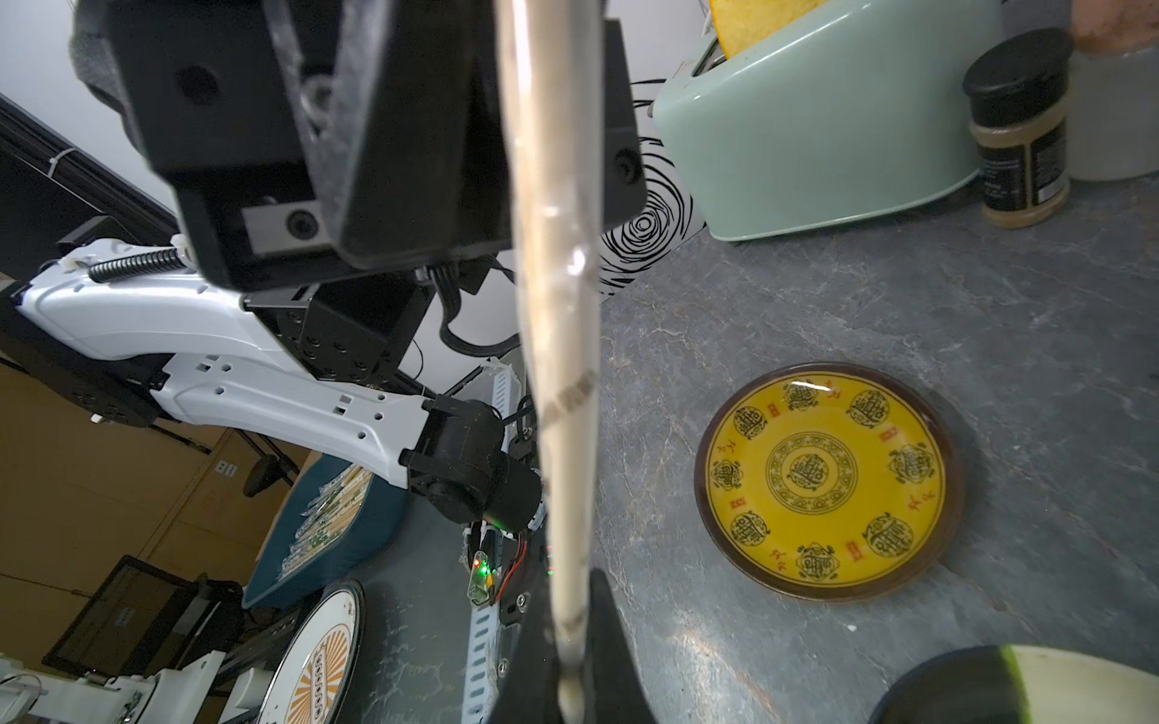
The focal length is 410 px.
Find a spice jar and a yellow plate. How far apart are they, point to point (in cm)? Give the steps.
Spice jar: at (1016, 81), depth ≈ 21.4 cm
Yellow plate: at (827, 466), depth ≈ 26.6 cm
Offset across the image ≈ 21.3 cm
Depth offset = 26.6 - 21.4 = 5.2 cm
Total distance = √(offset across the image² + depth offset²) = √(21.3² + 5.2²) = 21.9 cm
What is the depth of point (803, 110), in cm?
29.2
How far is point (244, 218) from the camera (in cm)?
8.2
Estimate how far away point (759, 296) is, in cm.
38.6
